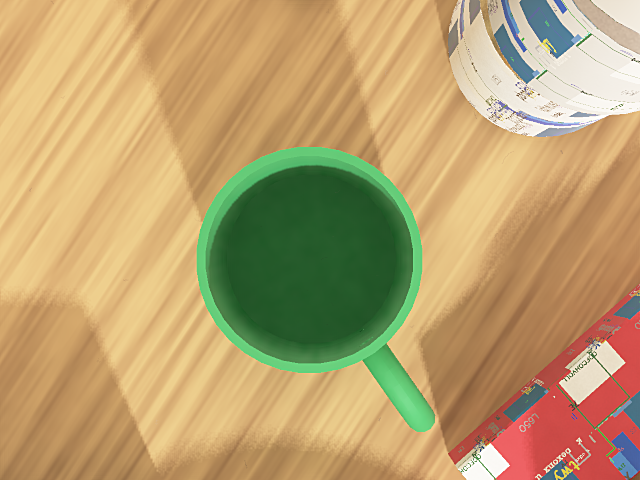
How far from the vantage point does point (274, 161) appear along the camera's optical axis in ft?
1.368

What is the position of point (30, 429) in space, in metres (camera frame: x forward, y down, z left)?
(0.516, 0.075, 0.114)

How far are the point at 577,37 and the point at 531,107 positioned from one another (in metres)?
0.122

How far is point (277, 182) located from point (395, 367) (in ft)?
0.372

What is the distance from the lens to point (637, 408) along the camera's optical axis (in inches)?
18.78

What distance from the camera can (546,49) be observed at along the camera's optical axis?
13.85 inches

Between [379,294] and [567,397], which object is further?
[379,294]

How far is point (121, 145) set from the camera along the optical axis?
1.696ft

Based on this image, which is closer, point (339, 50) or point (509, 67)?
point (509, 67)

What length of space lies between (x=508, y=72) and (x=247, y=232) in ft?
0.460

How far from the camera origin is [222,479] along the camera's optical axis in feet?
1.691

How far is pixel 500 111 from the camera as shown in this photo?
0.480m

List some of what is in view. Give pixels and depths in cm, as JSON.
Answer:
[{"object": "mug", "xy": [315, 268], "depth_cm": 51.2}]

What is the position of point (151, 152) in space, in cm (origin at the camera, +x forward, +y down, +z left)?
(51.7, -3.5, 6.7)

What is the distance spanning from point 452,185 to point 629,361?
9.8 centimetres

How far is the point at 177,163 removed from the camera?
0.517 metres

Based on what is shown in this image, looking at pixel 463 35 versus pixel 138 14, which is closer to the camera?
pixel 463 35

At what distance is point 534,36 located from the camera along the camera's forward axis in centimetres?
35.3
